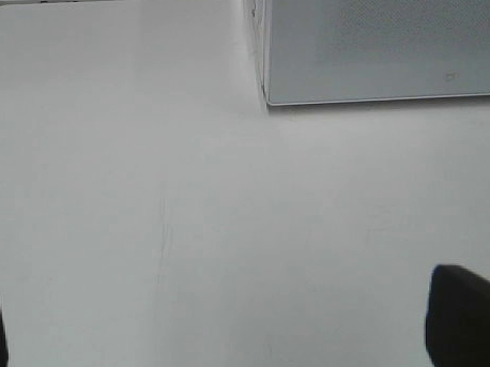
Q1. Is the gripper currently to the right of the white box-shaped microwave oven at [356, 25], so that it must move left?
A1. No.

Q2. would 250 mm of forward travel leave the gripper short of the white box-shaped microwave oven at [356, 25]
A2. Yes.

